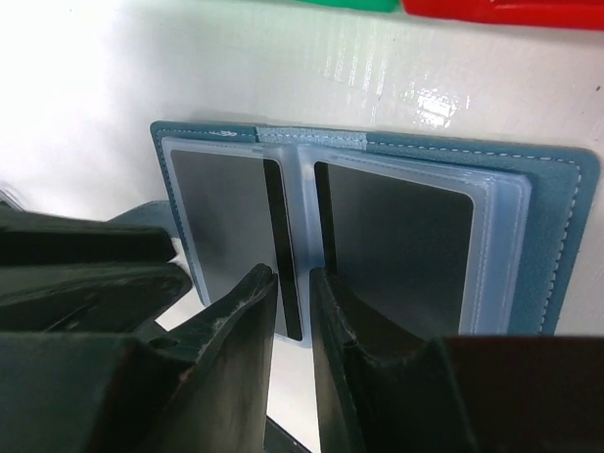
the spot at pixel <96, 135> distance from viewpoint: 22.0 centimetres
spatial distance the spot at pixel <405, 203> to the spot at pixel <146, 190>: 15.4 centimetres
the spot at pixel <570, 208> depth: 9.3 centimetres
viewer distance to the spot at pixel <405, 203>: 11.3 centimetres
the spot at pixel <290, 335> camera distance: 17.4 centimetres
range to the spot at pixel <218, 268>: 18.2 centimetres
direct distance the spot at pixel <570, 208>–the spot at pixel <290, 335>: 12.0 centimetres
